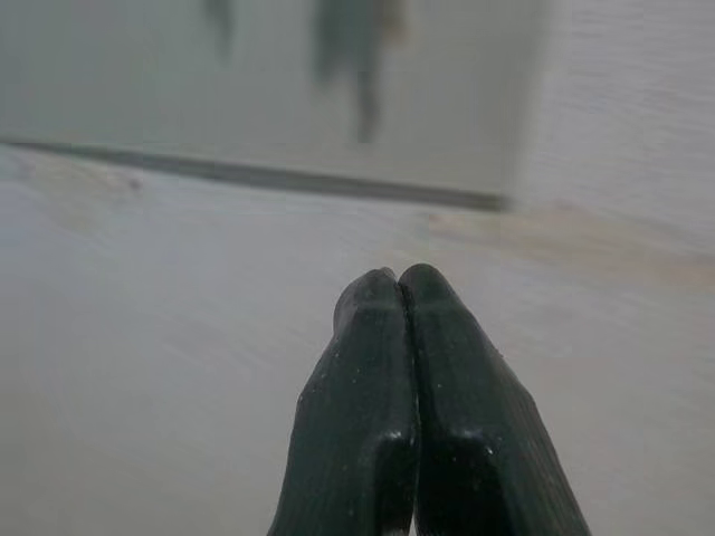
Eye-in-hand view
camera proximity the spot at (145, 290) vs the spot at (569, 309): The spot at (569, 309).
camera range gap the spot at (170, 241) over the spot at (457, 113): 78 mm.
the spot at (658, 67) observed depth: 168 mm.
lens-to-spot at (295, 123) distance: 214 mm.
the spot at (609, 229) depth (from camera): 199 mm.
3D distance between the spot at (295, 123) and the spot at (569, 309): 160 mm.
the spot at (658, 67) / the spot at (170, 241) distance: 253 mm.
direct distance the spot at (457, 113)–the spot at (609, 229): 85 mm.
